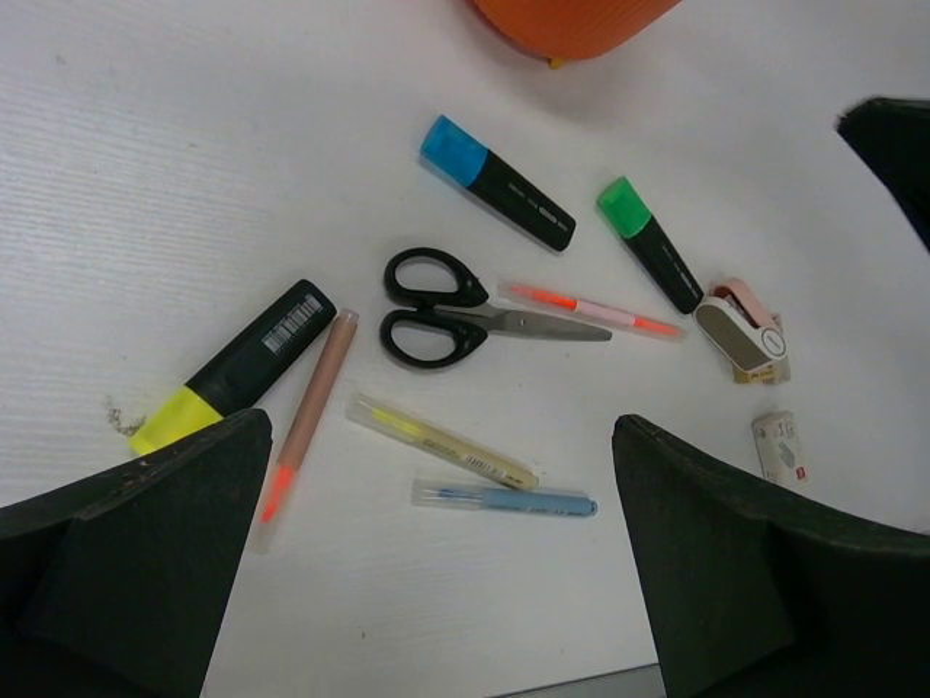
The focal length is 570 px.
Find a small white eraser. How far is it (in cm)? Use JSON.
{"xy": [773, 429], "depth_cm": 41.7}
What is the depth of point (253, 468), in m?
0.139
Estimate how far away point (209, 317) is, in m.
0.257
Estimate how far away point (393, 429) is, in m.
0.290
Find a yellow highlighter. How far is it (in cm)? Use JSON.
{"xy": [366, 410], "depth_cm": 28.3}
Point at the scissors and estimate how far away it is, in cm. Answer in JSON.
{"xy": [462, 313], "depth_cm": 31.4}
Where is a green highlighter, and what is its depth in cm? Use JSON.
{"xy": [621, 204], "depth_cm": 36.3}
